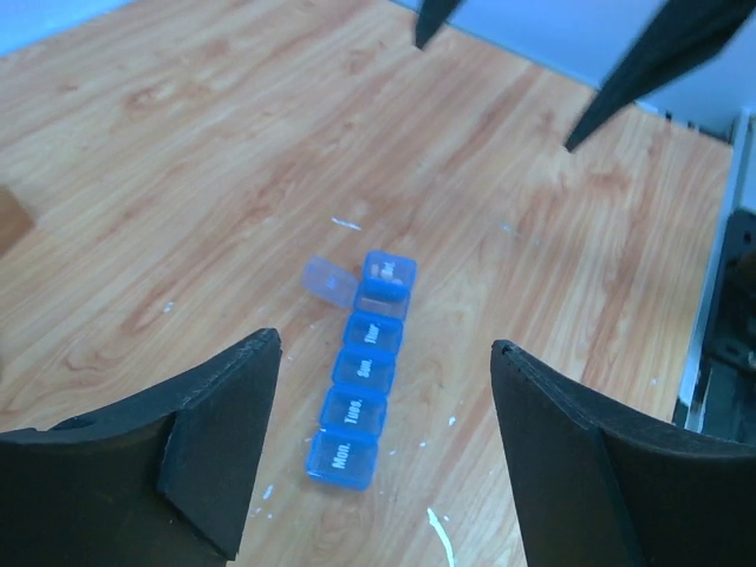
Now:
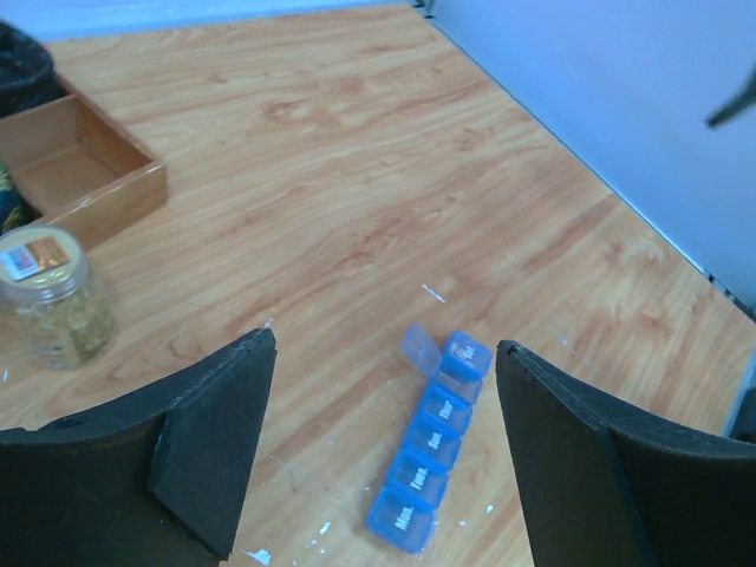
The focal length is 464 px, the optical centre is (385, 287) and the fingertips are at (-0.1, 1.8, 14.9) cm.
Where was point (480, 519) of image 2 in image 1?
[442, 434]
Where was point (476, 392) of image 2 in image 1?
[406, 306]
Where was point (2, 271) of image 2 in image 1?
out of view
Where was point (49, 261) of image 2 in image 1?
out of view
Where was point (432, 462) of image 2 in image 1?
[366, 391]
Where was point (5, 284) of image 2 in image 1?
out of view
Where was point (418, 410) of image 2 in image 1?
[342, 343]
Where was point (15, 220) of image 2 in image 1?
out of view
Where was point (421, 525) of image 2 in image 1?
[367, 458]
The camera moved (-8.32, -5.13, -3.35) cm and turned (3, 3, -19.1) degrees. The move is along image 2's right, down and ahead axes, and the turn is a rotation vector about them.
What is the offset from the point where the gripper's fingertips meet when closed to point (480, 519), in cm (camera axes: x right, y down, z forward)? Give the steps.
In image 1: (442, 434)
Lens distortion: small
With the camera's turn undone = (442, 434) rotated by (-3, -3, 19.1) degrees = (363, 467)
Disparity in x = 363 − 480 = -117 px
Pixels from centre = 363 − 385 = -22 px
Depth = (focal length × move right − pixels from centre × move ahead) / disparity = (464 × (-8.32) − (-22) × (-3.35)) / (-117) = (-3860.48 − 73.7) / (-117) = -3934.18 / (-117) = 33.6 cm
Right of the camera ≈ 7.0 cm
Down from the camera ≈ 17.0 cm
Offset = (right, down, depth) − fingertips = (7.0, 17.0, 33.6) − (-0.1, 1.8, 14.9) = (7.1, 15.2, 18.7) cm
Is that point where the fingertips would close? no
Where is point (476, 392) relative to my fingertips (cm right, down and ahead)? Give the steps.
In image 1: (406, 306)
Lens distortion: small
With the camera's turn undone = (406, 306) rotated by (-3, -3, 19.1) degrees = (371, 332)
Disparity in x = 371 − 476 = -105 px
Pixels from centre = 371 − 385 = -14 px
Depth = (focal length × move right − pixels from centre × move ahead) / disparity = (464 × (-8.32) − (-14) × (-3.35)) / (-105) = (-3860.48 − 46.9) / (-105) = -3907.38 / (-105) = 37.2 cm
Right of the camera = (x − centre x) × depth / focal length = (476 − 385) × 37.2 / 464 = 7.3 cm
Down from the camera = (y − centre y) × depth / focal length = (392 − 287) × 37.2 / 464 = 8.4 cm
Offset = (right, down, depth) − fingertips = (7.3, 8.4, 37.2) − (-0.1, 1.8, 14.9) = (7.4, 6.6, 22.3) cm
Is that point where the fingertips would close? no
